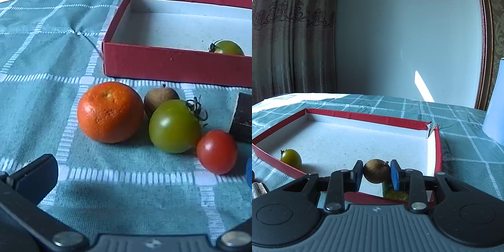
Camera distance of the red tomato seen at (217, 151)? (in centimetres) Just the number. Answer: 16.1
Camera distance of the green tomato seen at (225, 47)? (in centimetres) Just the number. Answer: 23.4
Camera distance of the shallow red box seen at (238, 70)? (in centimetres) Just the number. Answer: 23.0
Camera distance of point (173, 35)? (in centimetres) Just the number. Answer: 32.1
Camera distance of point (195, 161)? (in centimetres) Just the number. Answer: 18.1
